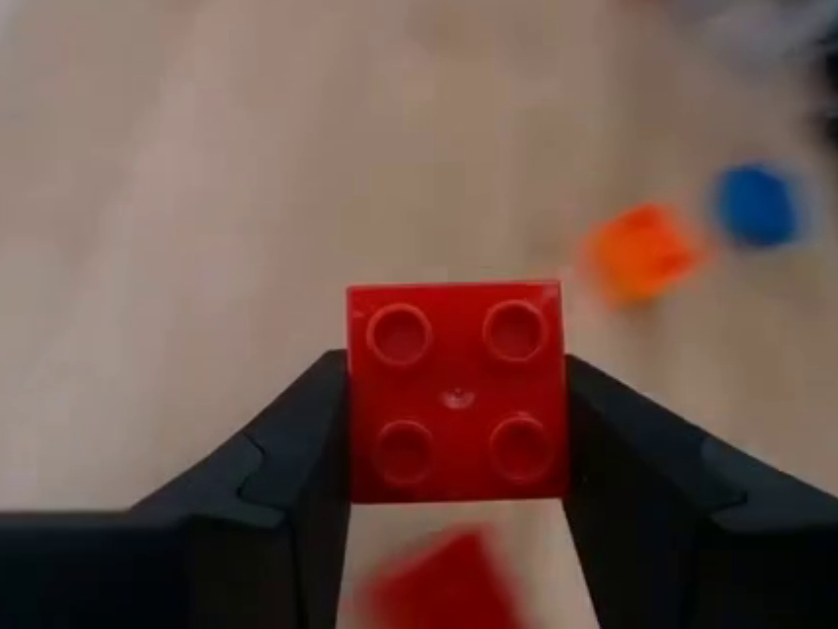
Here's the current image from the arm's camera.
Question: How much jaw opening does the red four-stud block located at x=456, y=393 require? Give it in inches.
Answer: Approximately 1.2in.

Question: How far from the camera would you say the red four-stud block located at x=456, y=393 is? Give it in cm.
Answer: I'd estimate 9.0cm.

